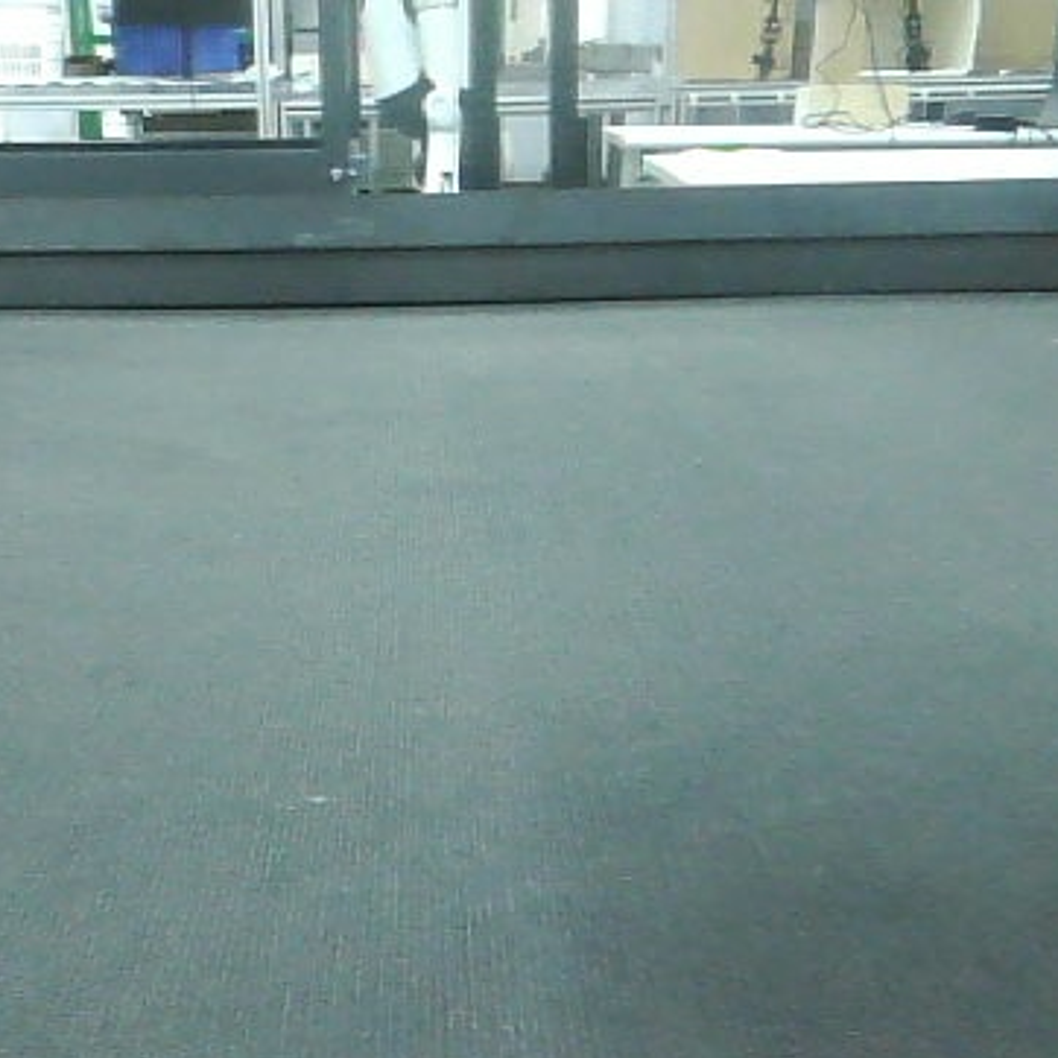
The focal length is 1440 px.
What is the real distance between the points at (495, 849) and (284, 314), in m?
0.792
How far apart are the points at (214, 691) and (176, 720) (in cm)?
2.5
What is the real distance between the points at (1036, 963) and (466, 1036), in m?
0.126
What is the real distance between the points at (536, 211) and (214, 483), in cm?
48.0
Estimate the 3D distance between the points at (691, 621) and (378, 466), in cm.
24.4
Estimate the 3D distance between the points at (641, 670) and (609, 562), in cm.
10.8
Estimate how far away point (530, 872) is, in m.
0.351
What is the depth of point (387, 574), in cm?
56.2
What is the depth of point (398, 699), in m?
0.450
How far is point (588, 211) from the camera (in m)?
1.044
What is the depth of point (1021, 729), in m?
0.413
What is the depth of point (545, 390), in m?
0.817
